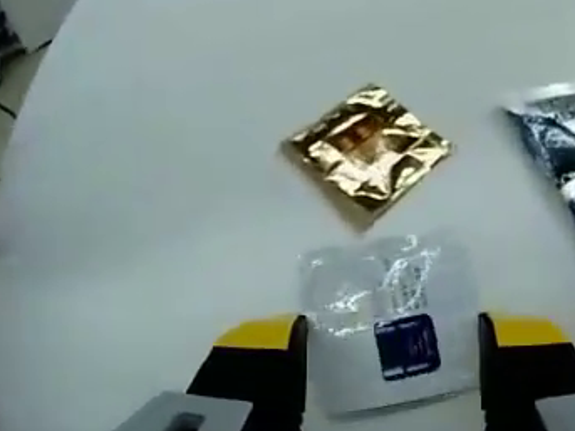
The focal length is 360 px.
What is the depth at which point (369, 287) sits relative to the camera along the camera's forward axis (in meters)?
0.142

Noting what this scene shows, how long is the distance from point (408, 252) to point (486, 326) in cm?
6.1

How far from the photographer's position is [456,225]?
143 mm

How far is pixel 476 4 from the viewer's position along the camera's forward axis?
0.204 metres

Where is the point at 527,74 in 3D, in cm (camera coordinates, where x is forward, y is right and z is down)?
(16.7, 14.3, -8.4)

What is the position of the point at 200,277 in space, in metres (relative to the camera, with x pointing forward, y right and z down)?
(0.163, -0.042, 0.029)

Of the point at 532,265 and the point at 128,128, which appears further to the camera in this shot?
the point at 128,128

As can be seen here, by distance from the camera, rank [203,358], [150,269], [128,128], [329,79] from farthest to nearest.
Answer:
[128,128], [329,79], [150,269], [203,358]

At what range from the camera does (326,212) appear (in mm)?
161

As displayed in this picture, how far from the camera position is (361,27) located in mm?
212

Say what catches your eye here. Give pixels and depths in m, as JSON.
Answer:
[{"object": "crinkled gold foil packet", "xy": [367, 146], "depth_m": 0.171}, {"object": "round white table", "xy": [213, 2], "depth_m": 0.271}, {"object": "blue label", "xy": [393, 329], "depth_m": 0.133}]

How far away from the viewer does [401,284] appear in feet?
0.457

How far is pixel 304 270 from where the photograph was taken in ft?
0.499

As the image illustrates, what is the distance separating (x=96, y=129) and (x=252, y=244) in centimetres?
15.9

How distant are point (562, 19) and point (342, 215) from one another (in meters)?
0.236

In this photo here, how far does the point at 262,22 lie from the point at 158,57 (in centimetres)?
8.7

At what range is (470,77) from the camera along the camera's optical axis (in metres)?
0.175

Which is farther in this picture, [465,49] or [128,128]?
[128,128]
